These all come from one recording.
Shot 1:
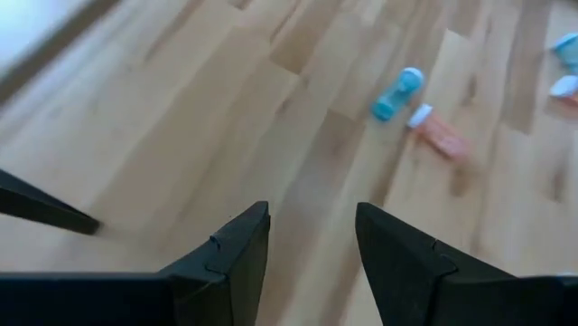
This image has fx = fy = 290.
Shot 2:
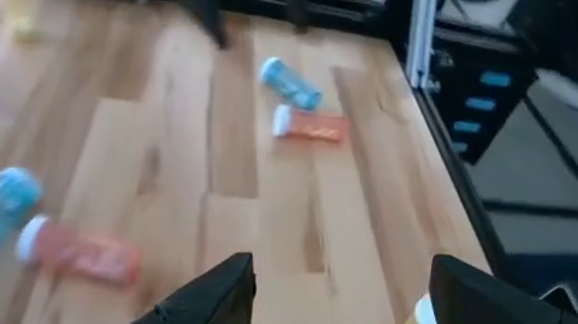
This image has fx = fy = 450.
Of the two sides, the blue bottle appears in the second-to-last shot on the right.
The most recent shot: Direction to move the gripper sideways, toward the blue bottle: left.
